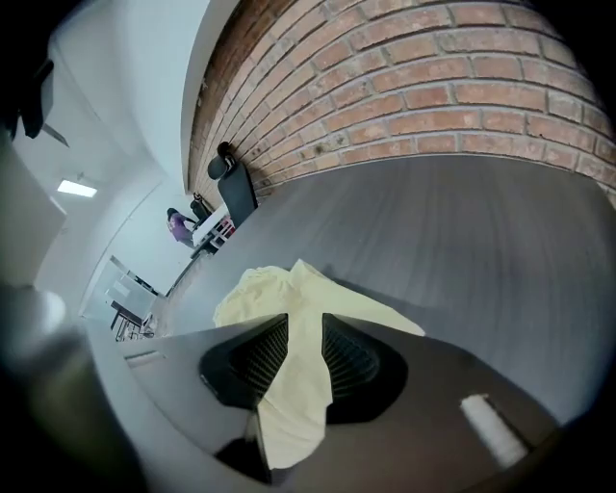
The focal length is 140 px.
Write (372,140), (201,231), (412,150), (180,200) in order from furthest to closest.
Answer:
(180,200), (201,231), (372,140), (412,150)

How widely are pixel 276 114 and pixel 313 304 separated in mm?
627

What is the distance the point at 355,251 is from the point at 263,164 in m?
0.733

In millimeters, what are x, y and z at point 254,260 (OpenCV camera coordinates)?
(-131, 46, 354)

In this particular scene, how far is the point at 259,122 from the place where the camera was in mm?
504

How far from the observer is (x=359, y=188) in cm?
33.7

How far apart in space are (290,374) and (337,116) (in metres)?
0.581

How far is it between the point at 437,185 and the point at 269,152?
0.674 m

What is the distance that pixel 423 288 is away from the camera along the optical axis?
5.33 inches

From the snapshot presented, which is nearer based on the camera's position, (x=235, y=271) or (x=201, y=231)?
(x=235, y=271)

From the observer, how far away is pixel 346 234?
25.5 cm

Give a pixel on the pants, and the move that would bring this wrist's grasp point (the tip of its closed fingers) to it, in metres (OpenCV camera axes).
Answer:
[261, 290], offset (-0.070, 0.029, 0.130)

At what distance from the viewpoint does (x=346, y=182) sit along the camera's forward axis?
1.284ft

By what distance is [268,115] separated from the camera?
454mm

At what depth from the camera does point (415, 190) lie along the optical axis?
9.32 inches

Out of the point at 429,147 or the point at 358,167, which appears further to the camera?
the point at 358,167

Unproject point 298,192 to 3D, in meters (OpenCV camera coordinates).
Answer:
(-0.028, -0.185, 0.521)

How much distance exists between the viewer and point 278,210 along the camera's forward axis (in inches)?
19.57
